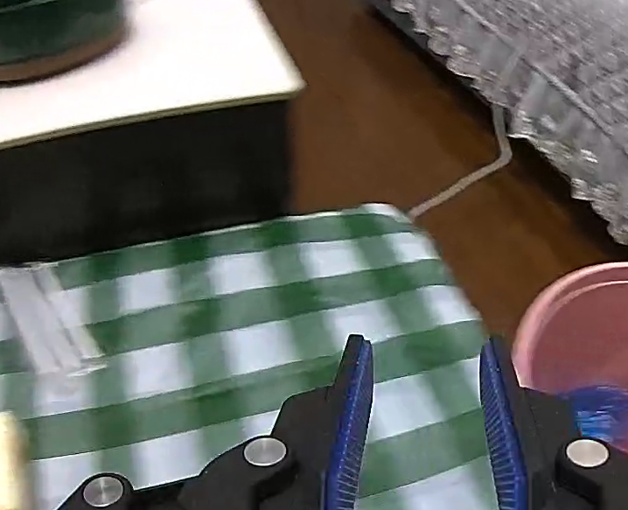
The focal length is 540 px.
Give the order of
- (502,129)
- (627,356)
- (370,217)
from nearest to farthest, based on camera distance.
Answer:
1. (370,217)
2. (627,356)
3. (502,129)

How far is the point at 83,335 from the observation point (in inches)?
11.91

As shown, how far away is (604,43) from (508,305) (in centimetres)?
42.1

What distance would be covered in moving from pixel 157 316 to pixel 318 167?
736 mm

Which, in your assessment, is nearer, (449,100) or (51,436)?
(51,436)

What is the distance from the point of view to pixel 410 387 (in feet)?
0.910

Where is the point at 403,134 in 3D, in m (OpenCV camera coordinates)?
(0.185, -0.253, 1.100)

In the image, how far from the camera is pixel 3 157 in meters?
0.288

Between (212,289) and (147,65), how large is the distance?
6.44 inches

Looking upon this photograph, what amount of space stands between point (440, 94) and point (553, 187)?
424 mm

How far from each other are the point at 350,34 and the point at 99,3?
1.306m

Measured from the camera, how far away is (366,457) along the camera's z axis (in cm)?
25.0

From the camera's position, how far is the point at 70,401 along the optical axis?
272 mm

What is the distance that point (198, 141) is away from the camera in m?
0.325

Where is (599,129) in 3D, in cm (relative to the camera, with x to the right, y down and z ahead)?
(43.0, -19.1, 72.0)

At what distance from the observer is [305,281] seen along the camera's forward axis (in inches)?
13.14

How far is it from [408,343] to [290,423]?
8.68 inches

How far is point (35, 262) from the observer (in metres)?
0.339

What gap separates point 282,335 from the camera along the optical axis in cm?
30.4

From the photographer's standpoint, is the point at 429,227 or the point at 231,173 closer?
the point at 231,173

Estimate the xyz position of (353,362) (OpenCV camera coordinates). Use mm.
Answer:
(8, 22, 107)

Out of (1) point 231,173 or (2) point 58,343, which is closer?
(2) point 58,343

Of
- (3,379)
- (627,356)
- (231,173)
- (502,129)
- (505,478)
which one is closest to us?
(505,478)
